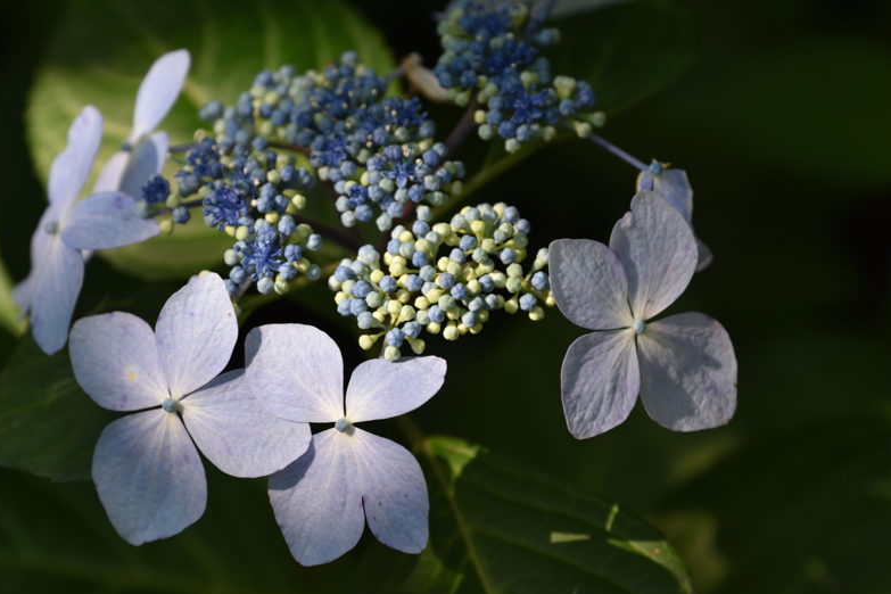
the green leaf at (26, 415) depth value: 155 mm.
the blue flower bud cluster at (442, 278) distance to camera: 146 mm.
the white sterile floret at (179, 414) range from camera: 153 mm.
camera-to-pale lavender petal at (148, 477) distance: 150 mm.
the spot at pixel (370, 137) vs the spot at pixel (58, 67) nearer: The spot at pixel (370, 137).
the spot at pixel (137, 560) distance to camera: 229 mm.
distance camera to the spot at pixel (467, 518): 169 mm.
